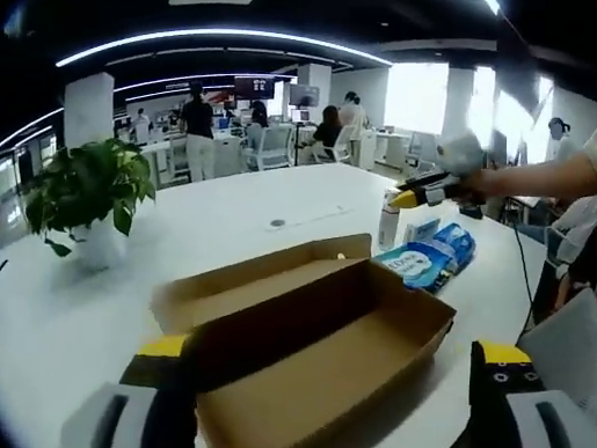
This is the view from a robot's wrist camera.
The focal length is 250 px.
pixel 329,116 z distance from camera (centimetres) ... 301.1
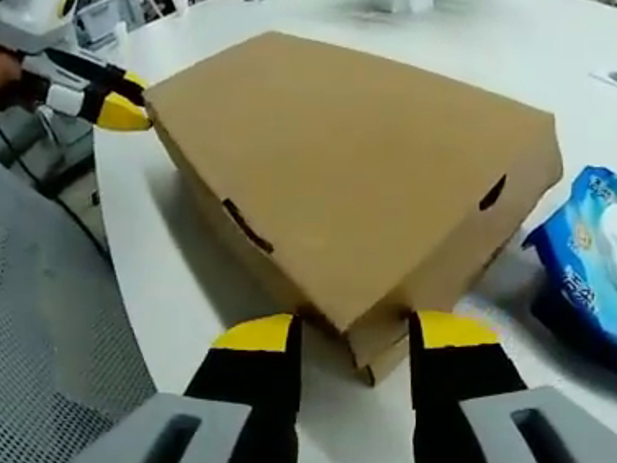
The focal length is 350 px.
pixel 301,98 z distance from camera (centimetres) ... 19.3
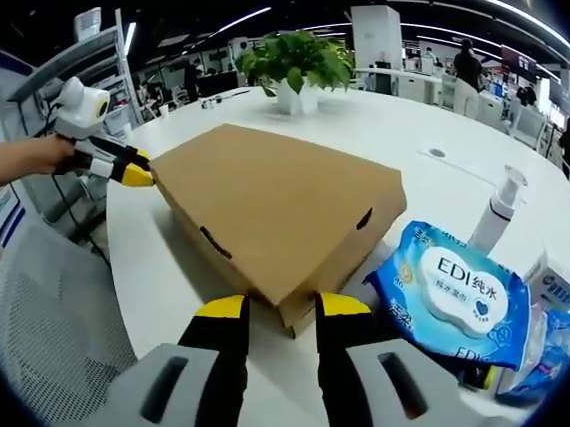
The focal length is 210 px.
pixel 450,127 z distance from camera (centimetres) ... 48.5
